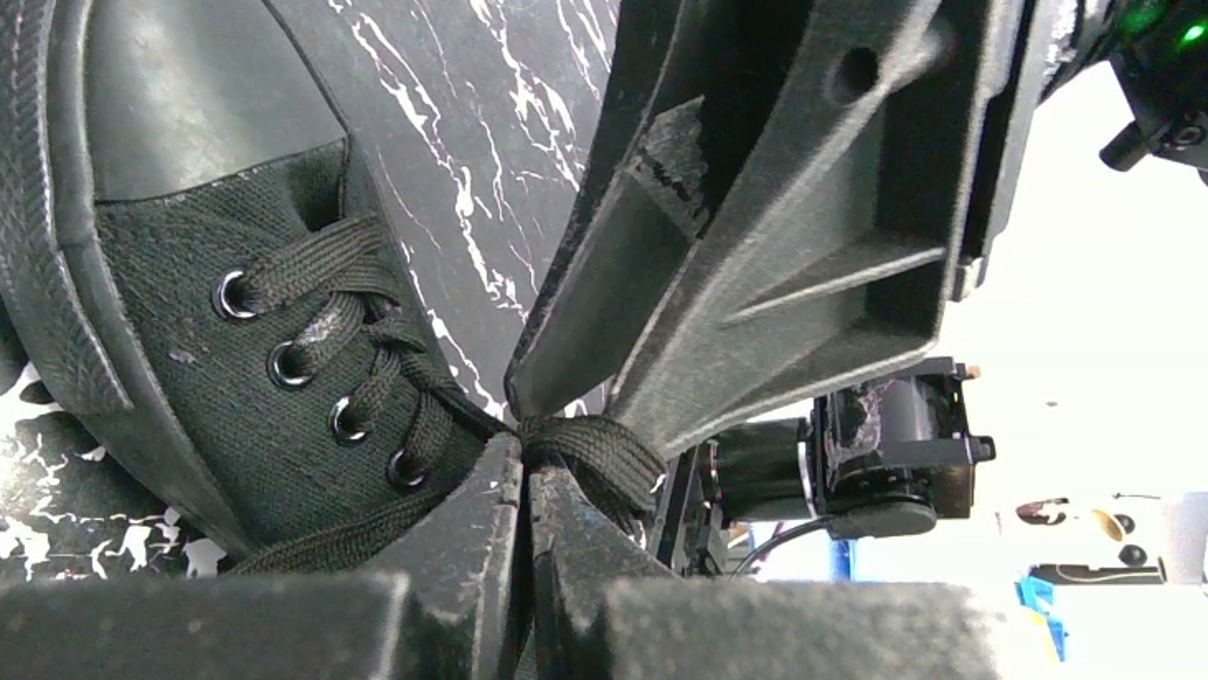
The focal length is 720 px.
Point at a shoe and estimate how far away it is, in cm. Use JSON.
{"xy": [220, 316], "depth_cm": 12.5}
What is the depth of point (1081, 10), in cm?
15.5
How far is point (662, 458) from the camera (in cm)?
13.4
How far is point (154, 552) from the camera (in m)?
0.149
